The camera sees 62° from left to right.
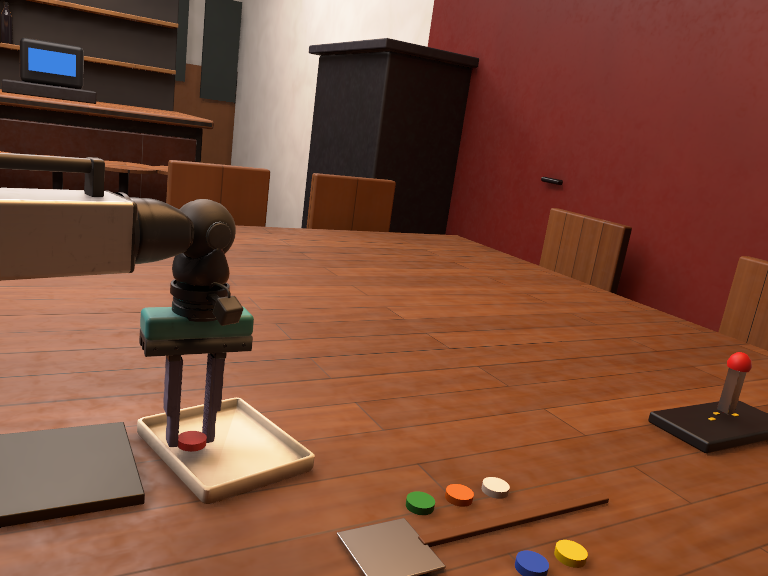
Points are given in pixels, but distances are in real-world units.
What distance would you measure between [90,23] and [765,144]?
15.271 feet

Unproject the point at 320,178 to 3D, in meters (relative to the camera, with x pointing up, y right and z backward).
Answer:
(0.470, -0.272, -2.719)

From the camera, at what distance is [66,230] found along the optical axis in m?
0.610

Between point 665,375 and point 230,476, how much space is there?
1.031 meters

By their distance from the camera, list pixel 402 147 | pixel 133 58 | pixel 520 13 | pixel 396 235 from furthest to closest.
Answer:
1. pixel 133 58
2. pixel 402 147
3. pixel 520 13
4. pixel 396 235

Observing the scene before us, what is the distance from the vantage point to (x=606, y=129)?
2.634m

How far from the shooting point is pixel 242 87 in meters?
7.236

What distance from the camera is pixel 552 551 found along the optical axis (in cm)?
74.1

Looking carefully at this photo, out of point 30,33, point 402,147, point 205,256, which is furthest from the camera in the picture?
point 30,33

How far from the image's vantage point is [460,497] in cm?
80.7

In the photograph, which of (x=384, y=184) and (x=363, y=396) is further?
(x=384, y=184)

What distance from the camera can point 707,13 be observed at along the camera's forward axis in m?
2.243

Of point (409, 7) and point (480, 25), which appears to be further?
point (409, 7)

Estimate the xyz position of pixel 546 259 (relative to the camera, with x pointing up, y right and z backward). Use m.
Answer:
(0.122, 0.694, -2.709)

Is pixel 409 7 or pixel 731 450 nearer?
pixel 731 450

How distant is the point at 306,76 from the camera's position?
18.402 feet

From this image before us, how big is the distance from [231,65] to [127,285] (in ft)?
21.059

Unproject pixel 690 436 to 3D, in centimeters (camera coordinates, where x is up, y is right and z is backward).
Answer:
(-25.1, 51.8, -107.2)

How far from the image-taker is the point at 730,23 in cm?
217.1

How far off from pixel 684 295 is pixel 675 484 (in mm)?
1566

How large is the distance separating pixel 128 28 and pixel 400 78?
2.825 meters

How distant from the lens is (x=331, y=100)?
374.5 centimetres

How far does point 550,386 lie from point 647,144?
1583 mm
